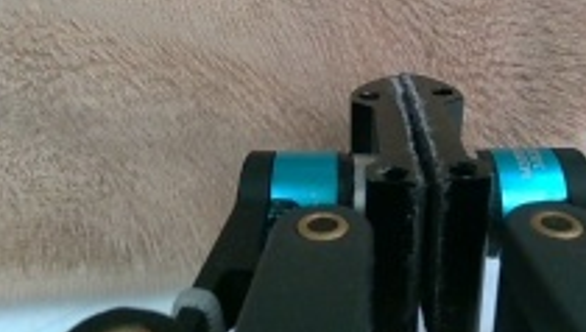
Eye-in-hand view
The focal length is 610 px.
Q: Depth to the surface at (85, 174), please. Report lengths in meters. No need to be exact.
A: 0.14 m.
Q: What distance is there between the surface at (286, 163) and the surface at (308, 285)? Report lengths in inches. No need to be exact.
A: 1 in.
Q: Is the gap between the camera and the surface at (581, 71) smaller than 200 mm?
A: Yes.
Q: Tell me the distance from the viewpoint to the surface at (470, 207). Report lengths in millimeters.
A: 80 mm.
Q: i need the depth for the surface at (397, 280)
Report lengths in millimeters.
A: 83 mm.
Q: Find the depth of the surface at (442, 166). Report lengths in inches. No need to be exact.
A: 3 in.
